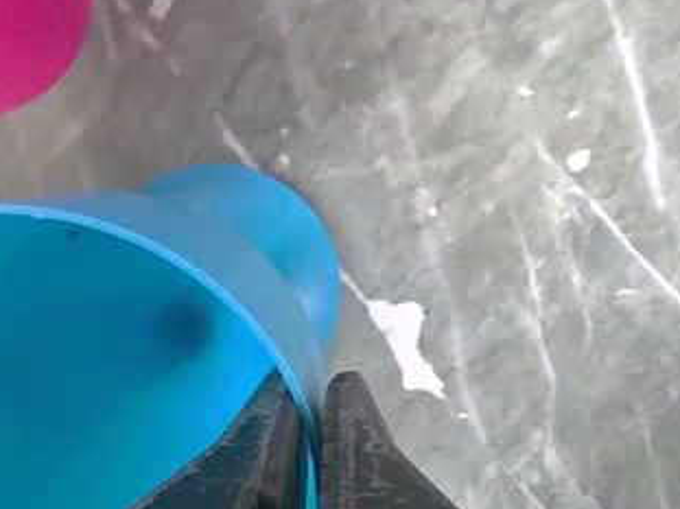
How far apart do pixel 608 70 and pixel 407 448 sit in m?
0.14

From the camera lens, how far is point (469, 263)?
307 mm

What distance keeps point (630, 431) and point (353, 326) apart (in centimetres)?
10.1

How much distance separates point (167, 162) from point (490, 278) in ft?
0.36

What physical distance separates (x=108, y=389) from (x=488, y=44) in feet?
0.58

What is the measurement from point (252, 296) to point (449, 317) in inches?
7.16

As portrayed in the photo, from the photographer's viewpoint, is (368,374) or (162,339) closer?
(162,339)

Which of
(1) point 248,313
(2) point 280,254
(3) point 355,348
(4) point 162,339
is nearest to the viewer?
(1) point 248,313

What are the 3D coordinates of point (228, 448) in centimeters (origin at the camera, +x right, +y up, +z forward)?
(-1.3, -2.2, 10.7)

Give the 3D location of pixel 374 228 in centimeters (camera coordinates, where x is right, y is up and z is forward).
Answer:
(1.1, 0.8, 30.3)

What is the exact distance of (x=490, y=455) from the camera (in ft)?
1.01

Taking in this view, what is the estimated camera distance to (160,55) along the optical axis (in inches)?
11.62

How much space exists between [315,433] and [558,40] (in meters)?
0.22

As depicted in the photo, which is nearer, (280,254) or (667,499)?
(280,254)

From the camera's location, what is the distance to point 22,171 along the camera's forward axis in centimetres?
29.2

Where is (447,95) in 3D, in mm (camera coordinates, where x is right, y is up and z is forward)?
(35, 51, 305)

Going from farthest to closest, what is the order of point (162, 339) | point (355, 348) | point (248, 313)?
point (355, 348)
point (162, 339)
point (248, 313)

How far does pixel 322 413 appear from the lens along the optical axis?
125mm

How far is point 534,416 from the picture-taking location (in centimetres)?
31.0

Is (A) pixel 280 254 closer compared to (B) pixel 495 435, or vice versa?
(A) pixel 280 254

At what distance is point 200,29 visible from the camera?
0.30 metres

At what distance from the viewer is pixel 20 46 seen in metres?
0.29

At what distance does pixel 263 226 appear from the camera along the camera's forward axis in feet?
0.91
